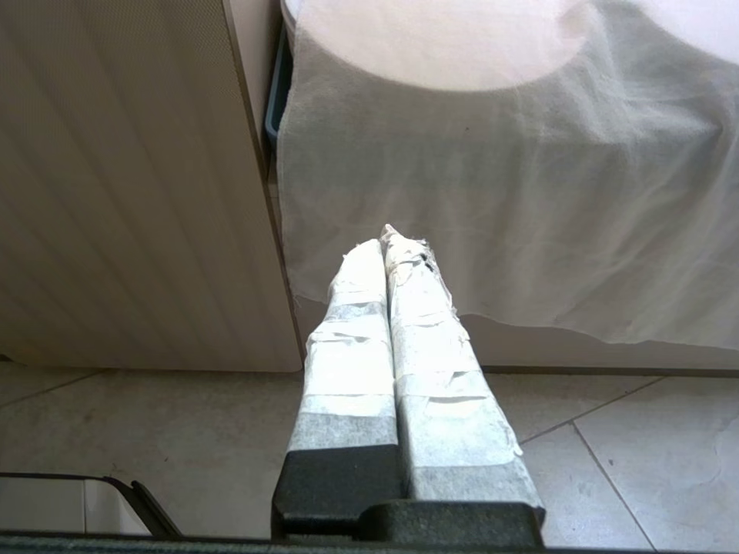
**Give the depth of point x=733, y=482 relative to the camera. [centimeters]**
66.6

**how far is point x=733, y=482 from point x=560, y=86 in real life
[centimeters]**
62.4

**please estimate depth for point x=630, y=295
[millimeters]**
496

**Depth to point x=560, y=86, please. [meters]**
0.345

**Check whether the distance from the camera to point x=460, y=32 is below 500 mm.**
Yes.

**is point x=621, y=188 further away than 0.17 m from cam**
Yes.

